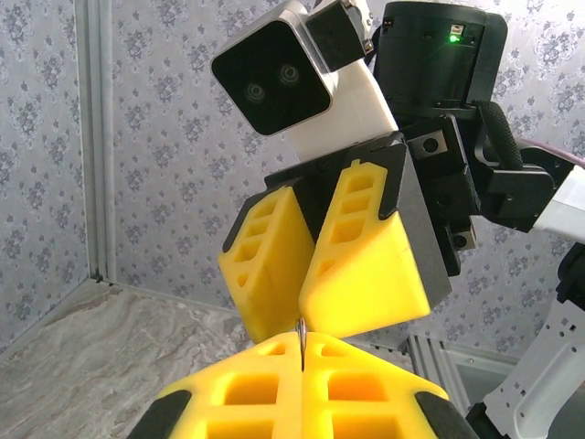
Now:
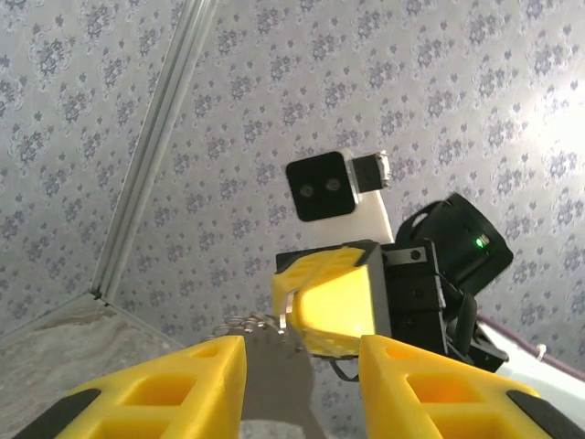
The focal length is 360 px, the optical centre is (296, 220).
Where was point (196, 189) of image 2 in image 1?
[160, 141]
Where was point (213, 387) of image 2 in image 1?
on the gripper
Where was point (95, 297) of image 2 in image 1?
[97, 281]
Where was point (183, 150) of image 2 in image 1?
[132, 102]
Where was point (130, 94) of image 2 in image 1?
[49, 49]
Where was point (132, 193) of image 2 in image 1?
[94, 164]
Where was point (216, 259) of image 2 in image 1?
[204, 207]
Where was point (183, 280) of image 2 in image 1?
[178, 239]
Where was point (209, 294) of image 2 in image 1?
[209, 244]
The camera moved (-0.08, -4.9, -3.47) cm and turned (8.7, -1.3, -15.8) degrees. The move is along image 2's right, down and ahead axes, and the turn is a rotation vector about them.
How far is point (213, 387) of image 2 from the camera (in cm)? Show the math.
Same point in image 1: it moves with the camera, so can't triangulate
Depth by eye ≈ 6.6 cm
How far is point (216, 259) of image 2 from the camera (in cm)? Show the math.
Same point in image 1: (204, 207)
Lens distortion: small
With the camera's turn undone = (204, 207) rotated by (-8.7, 1.3, 15.8) degrees = (212, 238)
Disparity in y = 238 - 259 = -21 px
Pixels from centre = 238 - 220 = 18 px
Depth = (focal length * move down - pixels from centre * move ahead) / disparity = (360 * (-4.9) - 18 * (-3.47)) / (-21) = (-1764 - (-62.46)) / (-21) = -1701.54 / (-21) = 81.0 cm
